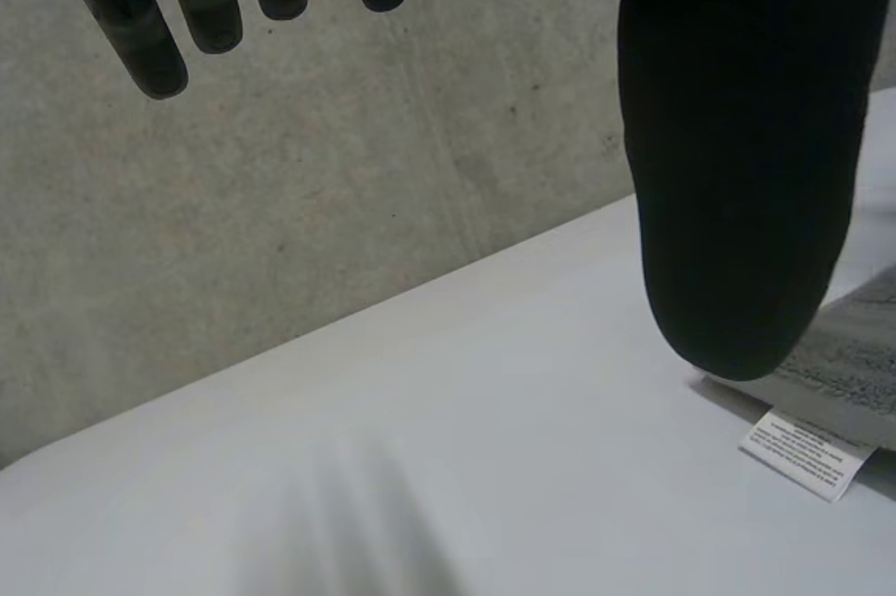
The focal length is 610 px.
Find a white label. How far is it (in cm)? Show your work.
Pixel: (813, 456)
Opposite edges: (760, 420), (854, 476)
Span in pixels = sqrt((854 - 760)^2 + (476 - 420)^2) = 109 px
Physical span: about 4.3 cm
Depth = focal length * physical span / span in pixels = 610 * 4.3 / 109 = 24.1 cm
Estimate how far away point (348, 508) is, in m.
0.33
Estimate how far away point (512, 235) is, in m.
0.73
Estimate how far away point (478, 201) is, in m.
0.71
